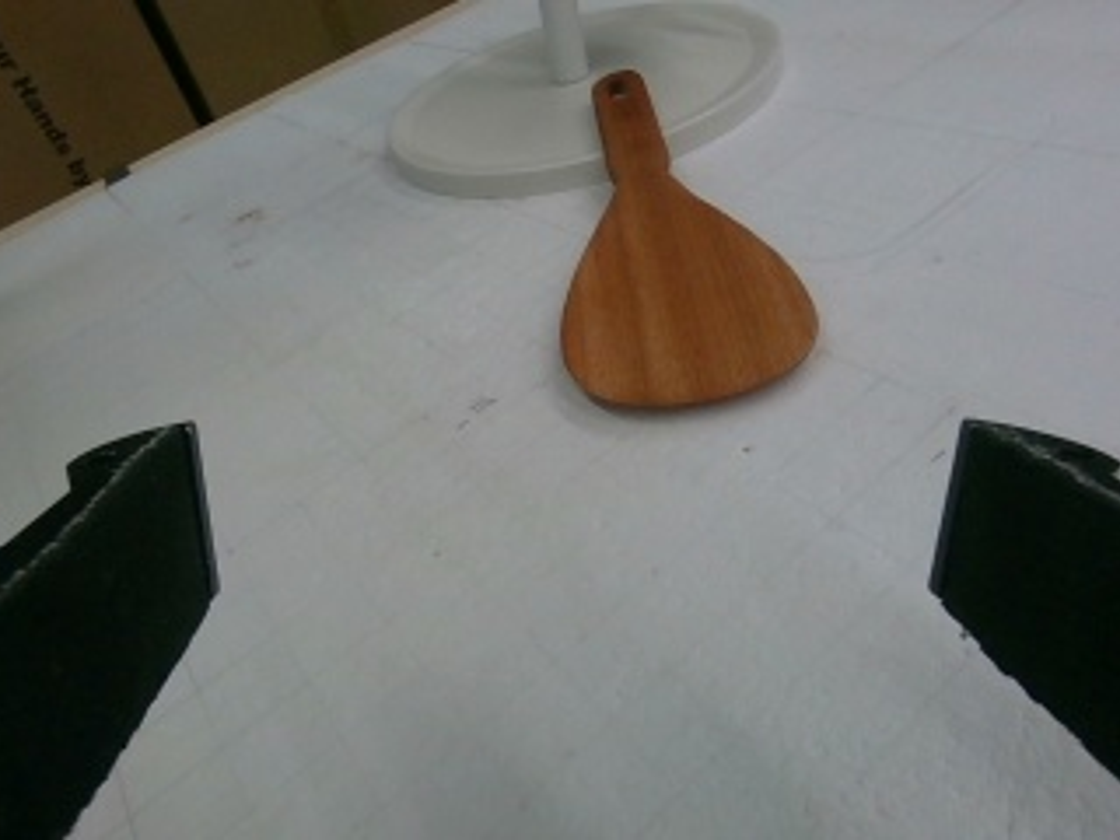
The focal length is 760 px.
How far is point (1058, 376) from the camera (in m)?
0.189
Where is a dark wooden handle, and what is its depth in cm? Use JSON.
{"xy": [635, 152], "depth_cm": 30.4}
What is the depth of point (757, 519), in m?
0.183
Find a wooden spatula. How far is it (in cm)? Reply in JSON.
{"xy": [687, 316], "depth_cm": 23.2}
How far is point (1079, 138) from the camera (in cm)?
26.0
